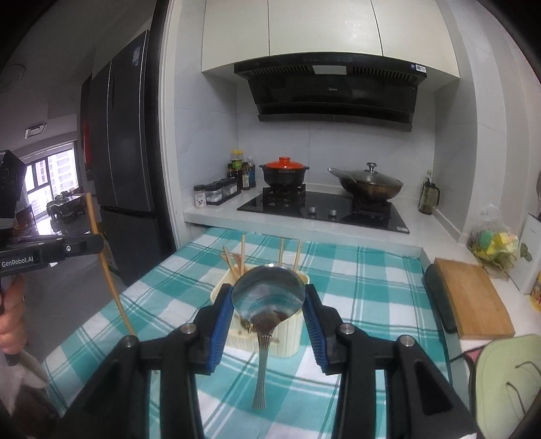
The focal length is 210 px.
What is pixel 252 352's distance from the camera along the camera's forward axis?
356mm

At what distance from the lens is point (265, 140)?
1220 mm

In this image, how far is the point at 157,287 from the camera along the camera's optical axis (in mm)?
524

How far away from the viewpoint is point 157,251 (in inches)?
41.15

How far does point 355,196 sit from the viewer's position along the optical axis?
84.9 centimetres

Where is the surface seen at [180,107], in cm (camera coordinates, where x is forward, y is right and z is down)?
(75.8, -39.1, -57.2)

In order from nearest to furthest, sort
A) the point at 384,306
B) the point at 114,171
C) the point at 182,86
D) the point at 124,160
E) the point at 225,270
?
the point at 384,306 → the point at 225,270 → the point at 182,86 → the point at 124,160 → the point at 114,171

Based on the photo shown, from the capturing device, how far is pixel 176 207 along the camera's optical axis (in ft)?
2.903

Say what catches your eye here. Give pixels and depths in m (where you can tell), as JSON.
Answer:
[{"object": "bench", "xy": [372, 287], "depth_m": 0.507}, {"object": "spoon", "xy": [267, 293]}, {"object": "cream bin", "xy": [287, 340], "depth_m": 0.316}]

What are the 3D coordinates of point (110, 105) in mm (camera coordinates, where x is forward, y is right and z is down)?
(798, -940, -774)

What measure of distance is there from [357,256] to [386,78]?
2.755 ft

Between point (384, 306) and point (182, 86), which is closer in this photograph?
point (384, 306)

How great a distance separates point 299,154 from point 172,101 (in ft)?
2.559

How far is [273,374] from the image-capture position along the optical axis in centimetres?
31.1

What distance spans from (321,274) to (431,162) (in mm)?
999

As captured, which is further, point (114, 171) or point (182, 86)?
point (114, 171)

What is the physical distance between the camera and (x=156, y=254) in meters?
1.064

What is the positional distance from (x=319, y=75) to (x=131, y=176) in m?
1.103
